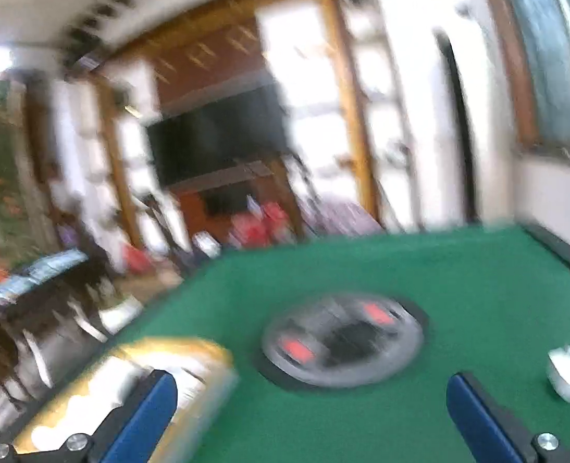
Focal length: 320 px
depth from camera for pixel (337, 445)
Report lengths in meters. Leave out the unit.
0.23

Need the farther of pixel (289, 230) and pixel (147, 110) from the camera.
pixel (147, 110)

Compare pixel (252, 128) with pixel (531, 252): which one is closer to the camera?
pixel (531, 252)

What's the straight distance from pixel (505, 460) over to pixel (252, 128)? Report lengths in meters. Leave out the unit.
2.47

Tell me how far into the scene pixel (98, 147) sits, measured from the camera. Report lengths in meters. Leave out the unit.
2.88

